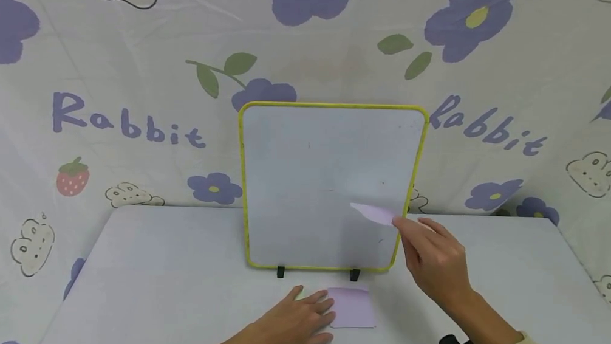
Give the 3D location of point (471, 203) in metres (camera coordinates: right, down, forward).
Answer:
(0.376, 0.081, 0.730)

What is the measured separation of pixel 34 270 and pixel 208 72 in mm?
448

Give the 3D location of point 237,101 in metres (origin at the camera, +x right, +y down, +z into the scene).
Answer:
(-0.110, -0.125, 0.508)

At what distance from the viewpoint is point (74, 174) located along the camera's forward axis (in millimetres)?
594

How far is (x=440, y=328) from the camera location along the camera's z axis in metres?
0.533

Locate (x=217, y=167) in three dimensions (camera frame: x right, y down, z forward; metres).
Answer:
(-0.179, -0.009, 0.635)

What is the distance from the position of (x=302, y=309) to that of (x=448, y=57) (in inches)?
18.41

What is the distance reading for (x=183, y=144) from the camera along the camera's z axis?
0.584 meters

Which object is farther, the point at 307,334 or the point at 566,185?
the point at 566,185

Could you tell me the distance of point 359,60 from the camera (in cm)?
45.7

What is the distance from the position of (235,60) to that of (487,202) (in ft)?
2.055

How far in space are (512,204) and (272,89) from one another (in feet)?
2.335

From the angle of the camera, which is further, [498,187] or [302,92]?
[498,187]

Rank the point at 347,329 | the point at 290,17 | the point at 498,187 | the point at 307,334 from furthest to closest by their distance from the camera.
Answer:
the point at 498,187
the point at 347,329
the point at 307,334
the point at 290,17

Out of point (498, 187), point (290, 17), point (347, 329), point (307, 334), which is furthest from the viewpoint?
point (498, 187)

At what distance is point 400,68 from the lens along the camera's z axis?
18.35 inches

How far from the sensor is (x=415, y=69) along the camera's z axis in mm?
469

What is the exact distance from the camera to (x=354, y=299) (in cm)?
58.2

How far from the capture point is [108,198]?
2.253 ft

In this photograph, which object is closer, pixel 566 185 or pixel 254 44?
pixel 254 44

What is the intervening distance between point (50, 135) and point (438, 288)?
0.647 meters

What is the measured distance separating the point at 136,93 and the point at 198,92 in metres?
0.100

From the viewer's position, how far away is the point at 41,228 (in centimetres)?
49.9
